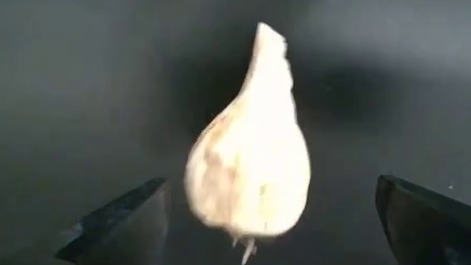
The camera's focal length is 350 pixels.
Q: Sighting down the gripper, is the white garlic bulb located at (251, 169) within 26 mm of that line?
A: yes
